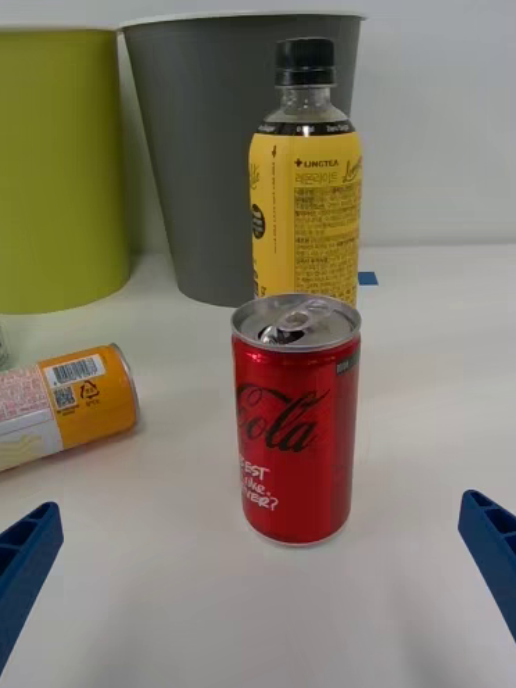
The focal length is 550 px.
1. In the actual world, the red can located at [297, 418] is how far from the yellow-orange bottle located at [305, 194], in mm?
About 128 mm
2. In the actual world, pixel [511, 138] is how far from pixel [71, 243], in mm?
About 469 mm
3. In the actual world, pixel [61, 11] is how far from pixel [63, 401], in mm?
About 422 mm
